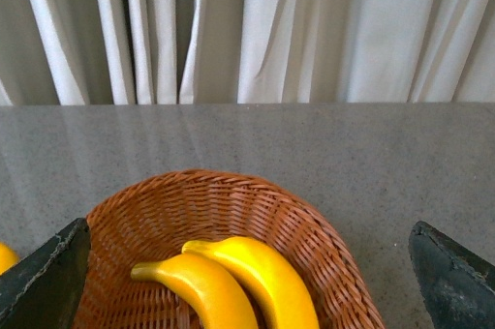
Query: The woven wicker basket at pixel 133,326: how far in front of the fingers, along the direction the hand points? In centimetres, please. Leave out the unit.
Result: 12.2
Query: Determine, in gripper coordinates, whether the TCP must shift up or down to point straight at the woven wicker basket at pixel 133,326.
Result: down
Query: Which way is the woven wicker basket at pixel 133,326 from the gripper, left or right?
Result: left
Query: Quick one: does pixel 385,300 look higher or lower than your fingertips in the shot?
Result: lower
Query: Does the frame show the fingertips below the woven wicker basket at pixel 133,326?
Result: no
